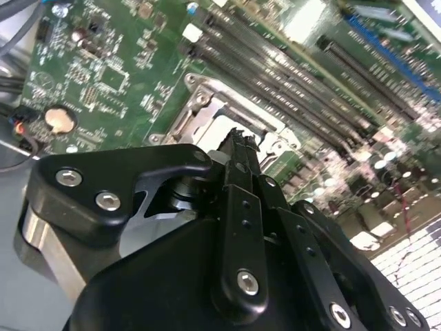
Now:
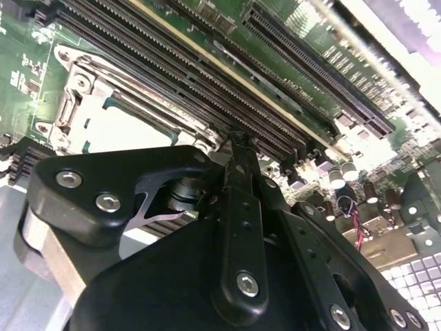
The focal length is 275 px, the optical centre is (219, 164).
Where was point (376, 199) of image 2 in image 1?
[409, 173]
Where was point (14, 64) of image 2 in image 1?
[148, 89]
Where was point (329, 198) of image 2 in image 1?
[370, 180]
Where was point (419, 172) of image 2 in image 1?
[436, 150]
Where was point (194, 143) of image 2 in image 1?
[275, 141]
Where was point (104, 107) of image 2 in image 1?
[214, 116]
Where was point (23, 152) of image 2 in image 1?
hidden
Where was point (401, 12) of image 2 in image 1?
out of view
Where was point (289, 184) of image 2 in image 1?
[349, 164]
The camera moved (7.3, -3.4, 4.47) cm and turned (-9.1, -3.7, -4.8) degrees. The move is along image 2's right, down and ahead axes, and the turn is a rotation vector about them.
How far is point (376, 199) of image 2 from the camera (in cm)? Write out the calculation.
Match in image 1: (409, 173)
Lens distortion: small
Corrected for the turn = (409, 173) rotated by (9.1, 3.7, 4.8) degrees = (437, 146)
Shift in x = 437 − 376 = 61 px
Pixels from centre = 437 − 219 = 218 px
Depth = (focal length × move right − pixels from centre × move ahead) / shift = (275 × 7.3 − 218 × 4.47) / 61 = (2007.5 − 974.46) / 61 = 1033.04 / 61 = 16.9 cm
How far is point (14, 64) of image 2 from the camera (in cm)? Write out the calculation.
Match in image 1: (148, 89)
Lens distortion: small
Corrected for the turn = (148, 89) rotated by (9.1, 3.7, 4.8) degrees = (172, 36)
Shift in x = 172 − 14 = 158 px
Pixels from centre = 172 − 219 = -47 px
Depth = (focal length × move right − pixels from centre × move ahead) / shift = (275 × 7.3 − (-47) × 4.47) / 158 = (2007.5 − (-210.09)) / 158 = 2217.59 / 158 = 14.0 cm
